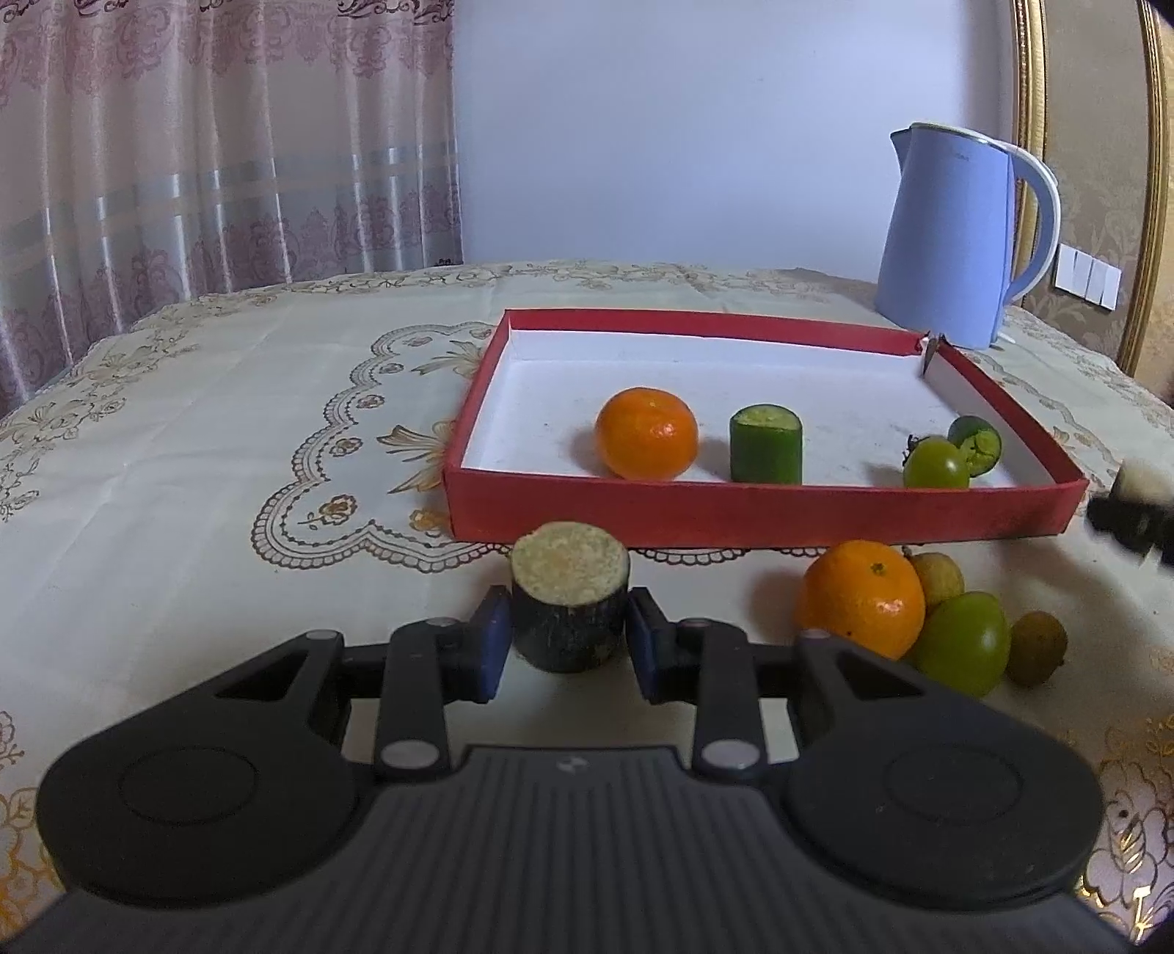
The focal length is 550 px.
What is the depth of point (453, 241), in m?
1.284
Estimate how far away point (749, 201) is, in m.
1.019
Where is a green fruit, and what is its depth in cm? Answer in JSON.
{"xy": [963, 643], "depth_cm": 13.0}
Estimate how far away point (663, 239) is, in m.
1.129
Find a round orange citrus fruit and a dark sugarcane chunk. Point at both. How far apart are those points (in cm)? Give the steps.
Round orange citrus fruit: at (646, 432), depth: about 22.4 cm
Dark sugarcane chunk: at (569, 571), depth: about 14.2 cm
Offset across the image: about 5.2 cm
Depth offset = 22.4 - 14.2 = 8.2 cm
Straight-line distance = sqrt(offset across the image^2 + depth offset^2) = sqrt(5.2^2 + 8.2^2) = 9.7 cm
